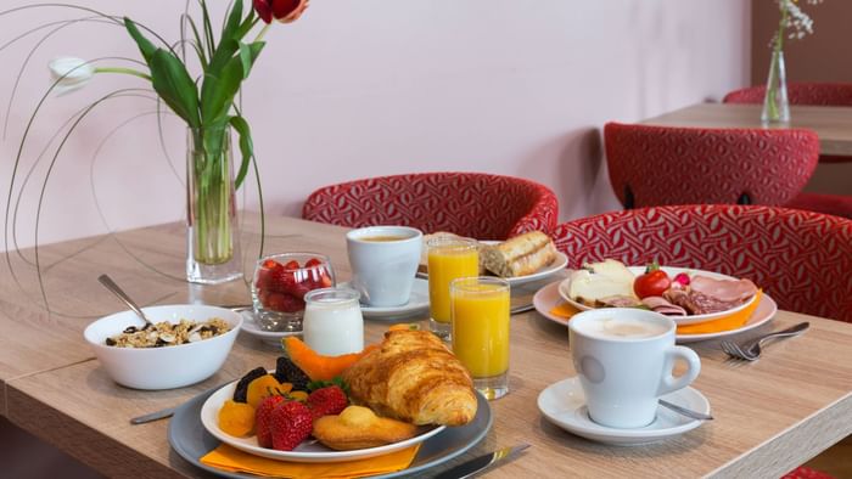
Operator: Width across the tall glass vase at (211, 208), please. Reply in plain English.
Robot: Roughly 0.06 m.
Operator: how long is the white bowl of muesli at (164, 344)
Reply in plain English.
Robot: That's around 0.14 m.
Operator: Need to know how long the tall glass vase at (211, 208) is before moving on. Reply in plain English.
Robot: close to 0.19 m
